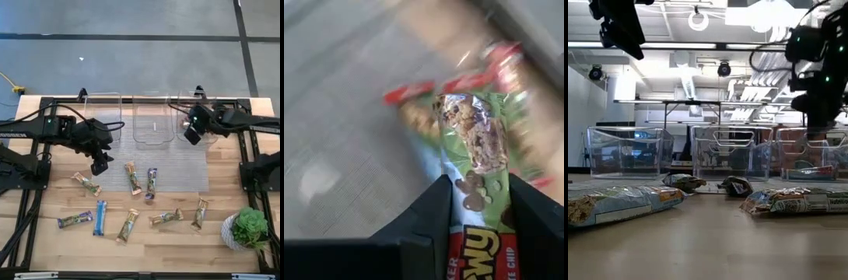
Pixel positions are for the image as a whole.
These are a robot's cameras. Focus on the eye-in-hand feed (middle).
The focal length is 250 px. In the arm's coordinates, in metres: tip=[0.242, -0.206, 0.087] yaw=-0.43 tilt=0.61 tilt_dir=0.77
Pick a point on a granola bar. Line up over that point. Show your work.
Granola bar: at (472, 144)
Spot straight below the gripper: (475, 183)
Gap right in the picture ≈ -0.008 m
Gap up in the picture ≈ 0.013 m
Picture right, in the arm's axes = (cos(yaw), sin(yaw)) = (cos(-0.43), sin(-0.43)) = (0.909, -0.417)
Picture up, in the arm's axes = (-sin(yaw), cos(yaw)) = (0.417, 0.909)
Move = gap right * picture right + gap up * picture up = -0.008 * (0.909, -0.417) + 0.013 * (0.417, 0.909) = (-0.002, 0.015) m
Target = tip + move = (0.242, -0.206) + (-0.002, 0.015) = (0.240, -0.191) m
Length of the move = sqrt((-0.002)^2 + 0.015^2) = 0.015 m
Lined up before moving (within 0.02 m)? 0.015 < 0.02, so yes
